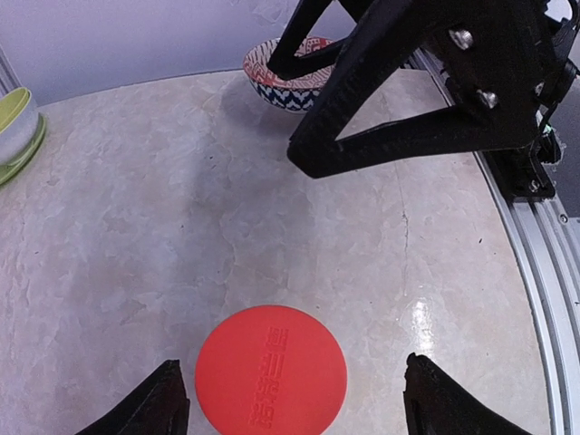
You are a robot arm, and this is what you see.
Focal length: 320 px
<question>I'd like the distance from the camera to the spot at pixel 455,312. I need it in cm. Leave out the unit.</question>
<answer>20.6</answer>
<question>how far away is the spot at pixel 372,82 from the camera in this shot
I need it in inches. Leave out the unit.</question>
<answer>3.0</answer>
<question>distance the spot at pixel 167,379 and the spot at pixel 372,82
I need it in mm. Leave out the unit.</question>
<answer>101</answer>
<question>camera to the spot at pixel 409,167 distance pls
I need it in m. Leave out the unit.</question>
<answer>0.285</answer>
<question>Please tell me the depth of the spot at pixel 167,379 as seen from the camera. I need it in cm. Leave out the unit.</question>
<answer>8.1</answer>
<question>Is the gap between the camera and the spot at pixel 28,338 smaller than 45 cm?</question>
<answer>yes</answer>
